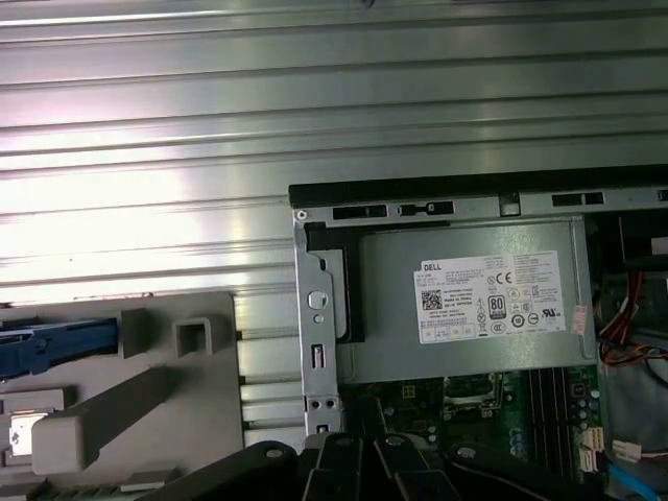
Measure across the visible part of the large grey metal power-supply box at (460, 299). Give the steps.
Physical span ~ 7.6 cm
Endpoints: (455, 226), (467, 373)
Span in the image = sqrt((467 - 455)**2 + (373 - 226)**2) = 147 px
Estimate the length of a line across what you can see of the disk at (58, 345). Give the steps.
Physical span ~ 2.5 cm
Endpoints: (54, 323), (61, 363)
Span in the image = sqrt((61 - 54)**2 + (363 - 323)**2) = 41 px
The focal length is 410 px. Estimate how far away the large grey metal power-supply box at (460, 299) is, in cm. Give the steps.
Depth = focal length * physical span / span in the image = 410 * 7.6 / 147 = 21.2 cm
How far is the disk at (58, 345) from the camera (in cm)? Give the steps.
Depth = focal length * physical span / span in the image = 410 * 2.5 / 41 = 25.0 cm
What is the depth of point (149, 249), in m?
0.370
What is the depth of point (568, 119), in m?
0.386
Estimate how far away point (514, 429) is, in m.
0.349
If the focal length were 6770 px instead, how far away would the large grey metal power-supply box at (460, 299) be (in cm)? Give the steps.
Depth = focal length * physical span / span in the image = 6770 * 7.6 / 147 = 350.0 cm
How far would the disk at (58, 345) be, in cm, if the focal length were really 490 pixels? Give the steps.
Depth = focal length * physical span / span in the image = 490 * 2.5 / 41 = 29.9 cm
